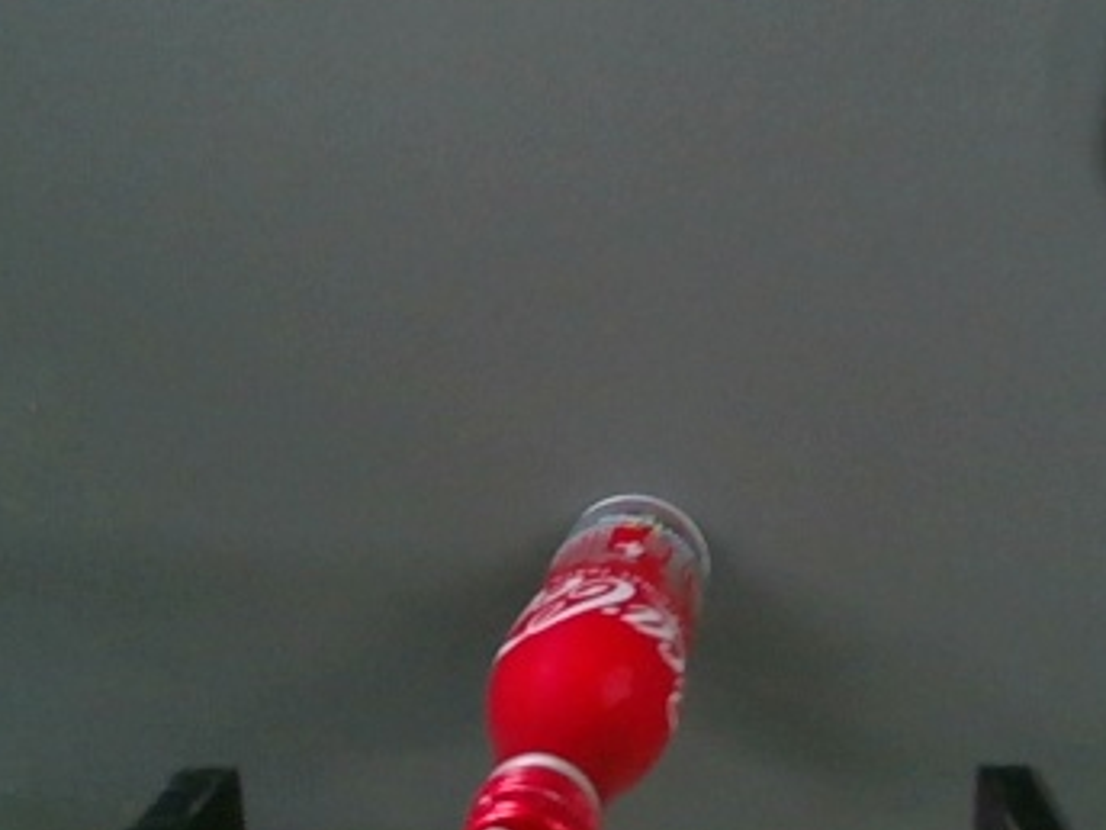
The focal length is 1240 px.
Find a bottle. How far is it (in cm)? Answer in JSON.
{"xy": [589, 667], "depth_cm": 32.1}
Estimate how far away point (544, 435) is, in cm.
43.1
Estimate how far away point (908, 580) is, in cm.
43.4
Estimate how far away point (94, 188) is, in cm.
42.3
